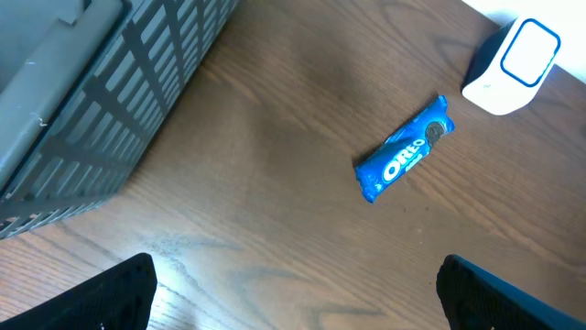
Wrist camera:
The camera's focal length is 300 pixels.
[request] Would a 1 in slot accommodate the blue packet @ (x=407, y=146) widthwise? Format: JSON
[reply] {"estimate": false}
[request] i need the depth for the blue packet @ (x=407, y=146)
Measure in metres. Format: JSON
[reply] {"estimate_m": 0.413}
